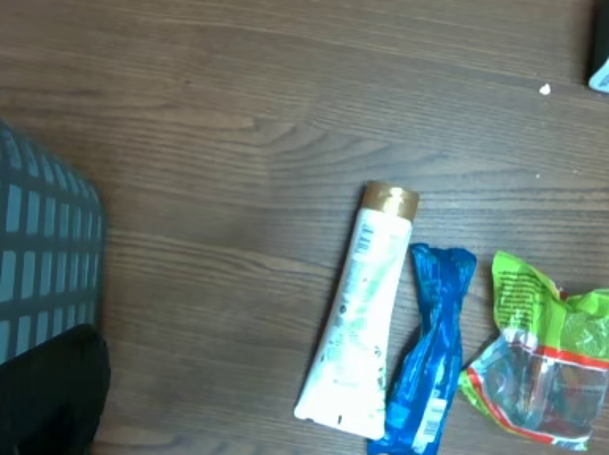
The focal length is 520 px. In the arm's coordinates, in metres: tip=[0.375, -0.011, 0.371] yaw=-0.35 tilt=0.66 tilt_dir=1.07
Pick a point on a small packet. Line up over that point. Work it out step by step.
Small packet: at (533, 383)
Where the gripper would land: (319, 289)
Error right in the picture ≈ 0.176 m
Error up in the picture ≈ -0.072 m
Picture right, in the arm's axes = (cos(yaw), sin(yaw)) = (cos(-0.35), sin(-0.35)) = (0.939, -0.343)
Picture up, in the arm's axes = (-sin(yaw), cos(yaw)) = (0.343, 0.939)
Move = error right × picture right + error up × picture up = 0.176 × (0.939, -0.343) + (-0.072) × (0.343, 0.939) = (0.141, -0.128) m
New position = tip + move = (0.375, -0.011) + (0.141, -0.128) = (0.516, -0.139) m
Length of the move = √(0.141² + (-0.128)²) = 0.190 m
Lined up to begin with (within 0.02 m)? 0.190 ≥ 0.02, so no
